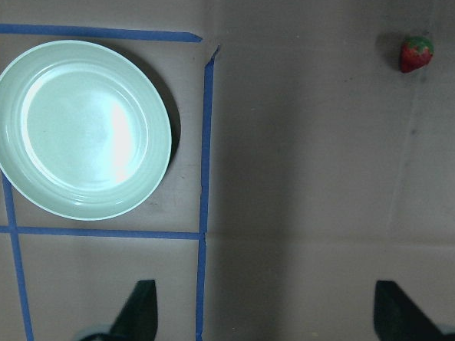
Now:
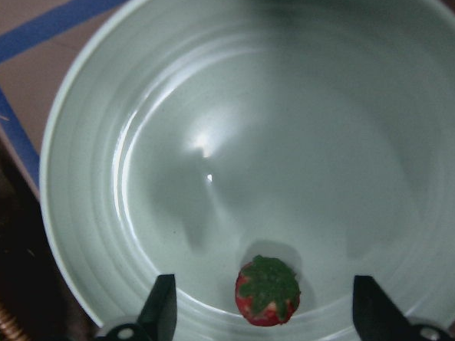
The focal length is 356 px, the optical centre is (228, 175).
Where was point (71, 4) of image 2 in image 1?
[36, 26]
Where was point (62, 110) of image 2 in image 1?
[16, 64]
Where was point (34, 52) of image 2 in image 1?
[14, 35]
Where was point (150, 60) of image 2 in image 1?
[58, 60]
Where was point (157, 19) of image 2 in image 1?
[64, 48]
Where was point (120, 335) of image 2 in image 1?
on the gripper
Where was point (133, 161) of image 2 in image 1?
[37, 94]
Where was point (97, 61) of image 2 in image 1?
[36, 53]
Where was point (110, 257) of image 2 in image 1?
[11, 129]
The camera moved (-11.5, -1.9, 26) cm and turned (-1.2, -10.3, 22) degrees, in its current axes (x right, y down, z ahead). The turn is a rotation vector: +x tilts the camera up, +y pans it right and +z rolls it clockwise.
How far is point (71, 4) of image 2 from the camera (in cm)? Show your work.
Match in image 1: (36, 26)
Lens distortion: small
Corrected for the turn = (36, 26) rotated by (1.2, 10.3, -22) degrees = (71, 96)
Parallax in y = 96 − 4 = 92 px
Pixels from centre = 96 − 175 = -79 px
Depth = (focal length × move down − pixels from centre × move ahead) / parallax = (356 × (-1.9) − (-79) × 26) / 92 = (-676.4 − (-2054)) / 92 = 1377.6 / 92 = 15.0 cm
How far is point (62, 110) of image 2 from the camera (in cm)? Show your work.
Match in image 1: (16, 64)
Lens distortion: small
Corrected for the turn = (16, 64) rotated by (1.2, 10.3, -22) degrees = (69, 135)
Parallax in y = 135 − 110 = 25 px
Pixels from centre = 135 − 175 = -40 px
Depth = (focal length × move down − pixels from centre × move ahead) / parallax = (356 × (-1.9) − (-40) × 26) / 25 = (-676.4 − (-1040)) / 25 = 363.6 / 25 = 14.5 cm
